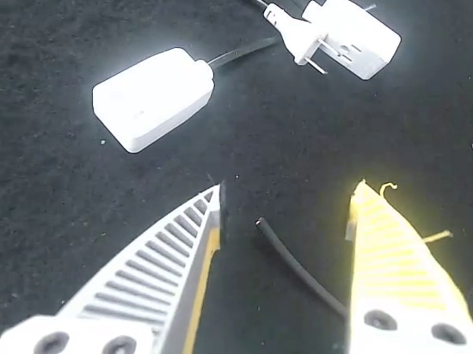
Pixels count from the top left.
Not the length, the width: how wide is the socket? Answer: ~3.3 centimeters
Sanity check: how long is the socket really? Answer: ~5.5 centimeters
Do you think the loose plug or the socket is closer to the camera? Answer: the socket
